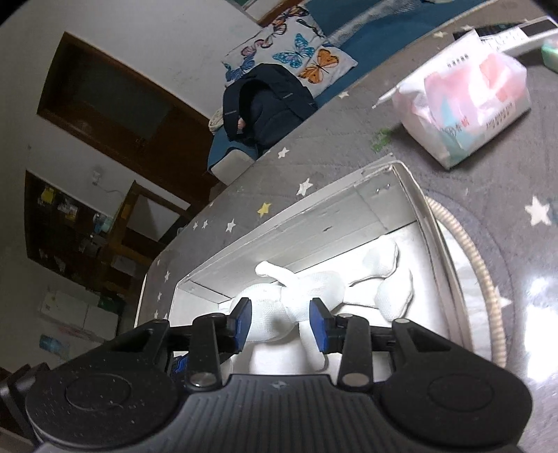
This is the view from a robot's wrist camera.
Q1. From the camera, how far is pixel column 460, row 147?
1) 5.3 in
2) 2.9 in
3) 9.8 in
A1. 1

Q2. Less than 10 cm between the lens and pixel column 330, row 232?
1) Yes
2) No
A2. 2

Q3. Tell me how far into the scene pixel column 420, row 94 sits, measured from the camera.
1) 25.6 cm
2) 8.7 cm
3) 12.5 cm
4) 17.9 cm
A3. 3

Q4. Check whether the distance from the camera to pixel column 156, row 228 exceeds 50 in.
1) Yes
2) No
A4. 1

